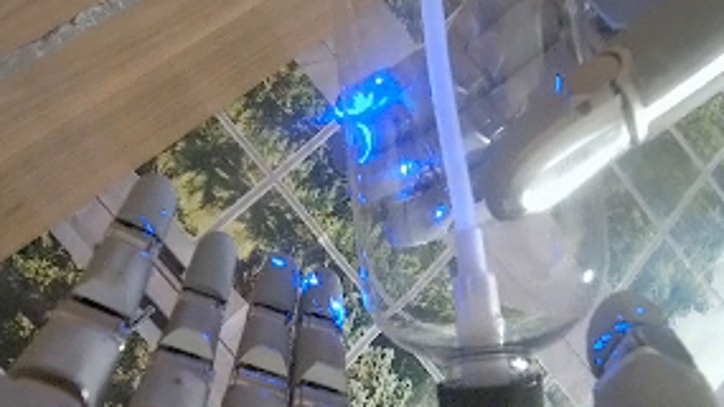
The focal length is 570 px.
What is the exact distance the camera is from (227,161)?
643 millimetres

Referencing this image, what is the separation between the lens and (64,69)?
0.379m

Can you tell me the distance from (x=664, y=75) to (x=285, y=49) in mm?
575

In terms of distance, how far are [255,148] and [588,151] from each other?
1.843 feet

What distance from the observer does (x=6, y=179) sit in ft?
1.389

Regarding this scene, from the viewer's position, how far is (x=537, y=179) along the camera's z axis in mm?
126

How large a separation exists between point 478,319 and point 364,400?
495 millimetres

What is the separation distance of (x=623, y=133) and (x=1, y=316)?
56.7 centimetres

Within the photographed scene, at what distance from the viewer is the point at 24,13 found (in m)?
0.318

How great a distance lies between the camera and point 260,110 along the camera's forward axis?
67.7cm

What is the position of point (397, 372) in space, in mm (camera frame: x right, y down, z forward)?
(41, 181, 633)

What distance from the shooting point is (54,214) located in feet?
1.745

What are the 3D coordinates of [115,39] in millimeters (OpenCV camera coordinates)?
(-164, -97, 396)

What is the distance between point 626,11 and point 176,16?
1.084 ft

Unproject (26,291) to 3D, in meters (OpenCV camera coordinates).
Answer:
(-0.323, 0.079, 0.531)

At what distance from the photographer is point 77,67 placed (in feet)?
1.276

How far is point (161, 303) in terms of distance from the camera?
0.568 meters
